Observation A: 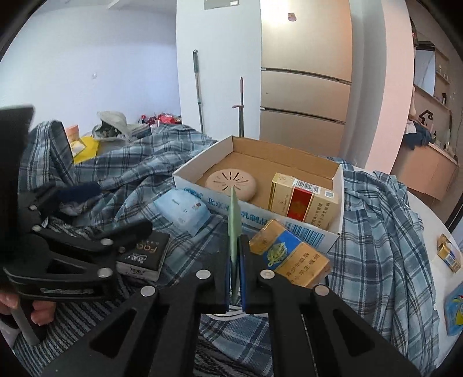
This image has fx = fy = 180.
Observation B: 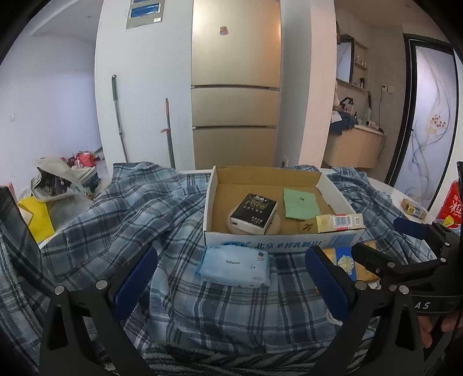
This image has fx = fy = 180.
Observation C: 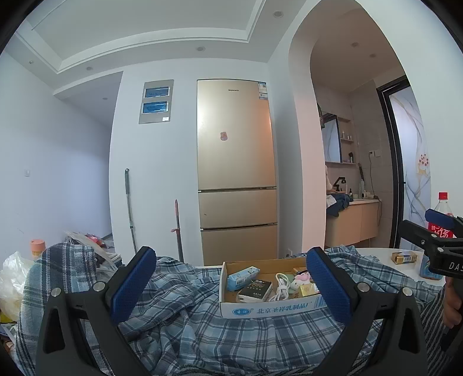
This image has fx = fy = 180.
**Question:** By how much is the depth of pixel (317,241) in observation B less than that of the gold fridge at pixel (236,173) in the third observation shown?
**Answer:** 959 millimeters.

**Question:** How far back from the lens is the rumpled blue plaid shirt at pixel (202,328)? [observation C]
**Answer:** Approximately 230 millimeters.

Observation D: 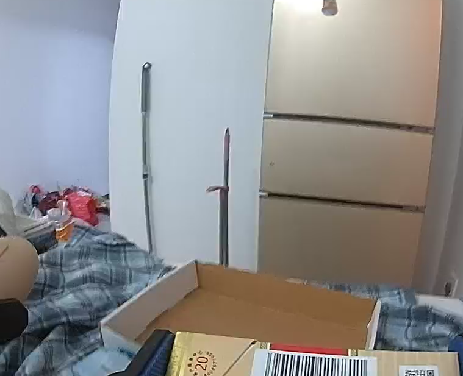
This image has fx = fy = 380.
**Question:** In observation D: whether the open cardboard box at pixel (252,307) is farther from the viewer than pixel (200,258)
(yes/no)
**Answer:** No.

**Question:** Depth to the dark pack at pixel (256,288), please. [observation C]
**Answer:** Approximately 302 millimeters.

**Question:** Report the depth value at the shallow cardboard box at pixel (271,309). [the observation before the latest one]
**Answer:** Approximately 257 millimeters.

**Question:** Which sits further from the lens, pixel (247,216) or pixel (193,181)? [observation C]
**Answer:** Pixel (193,181).

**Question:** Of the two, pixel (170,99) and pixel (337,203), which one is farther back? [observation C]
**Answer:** Pixel (170,99).

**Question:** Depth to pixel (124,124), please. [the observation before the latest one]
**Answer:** Approximately 1532 millimeters.

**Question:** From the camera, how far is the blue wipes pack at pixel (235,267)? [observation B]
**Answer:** Approximately 182 millimeters.

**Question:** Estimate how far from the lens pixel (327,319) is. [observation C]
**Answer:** Approximately 220 millimeters.

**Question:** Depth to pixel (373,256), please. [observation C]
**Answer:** Approximately 370 millimeters.

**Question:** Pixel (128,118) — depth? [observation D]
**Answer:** Approximately 1855 millimeters.

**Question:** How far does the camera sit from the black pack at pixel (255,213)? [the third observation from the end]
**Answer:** Approximately 240 millimeters.

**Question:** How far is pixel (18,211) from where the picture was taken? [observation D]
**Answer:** Approximately 2719 millimeters.

